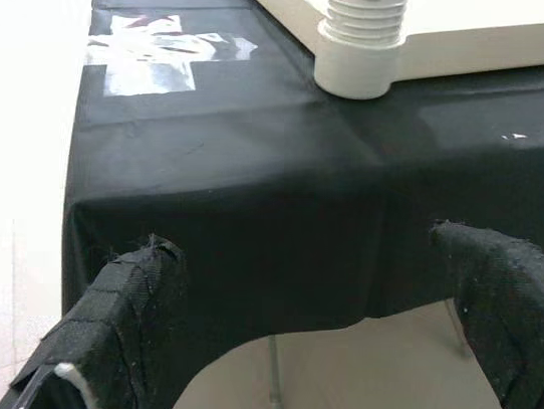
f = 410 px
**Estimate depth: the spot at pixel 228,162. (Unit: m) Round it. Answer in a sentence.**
The z-distance from the camera to the spot at pixel 228,162 is 0.19 m.

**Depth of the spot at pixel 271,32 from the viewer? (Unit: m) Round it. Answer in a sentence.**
The camera sees the spot at pixel 271,32 at a depth of 0.31 m.

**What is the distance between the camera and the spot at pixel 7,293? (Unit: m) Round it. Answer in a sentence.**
Along the camera's viewing axis, the spot at pixel 7,293 is 0.93 m out.

